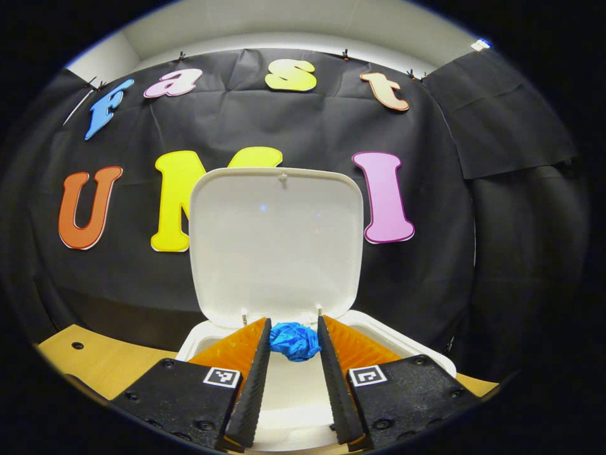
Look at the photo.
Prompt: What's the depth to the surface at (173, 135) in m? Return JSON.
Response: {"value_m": 0.418}

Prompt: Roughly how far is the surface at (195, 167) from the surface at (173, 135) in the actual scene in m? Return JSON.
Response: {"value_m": 0.149}

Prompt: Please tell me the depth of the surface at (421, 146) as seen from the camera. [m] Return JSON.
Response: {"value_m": 0.561}

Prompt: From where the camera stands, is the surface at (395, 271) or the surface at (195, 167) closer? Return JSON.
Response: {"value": "surface at (195, 167)"}

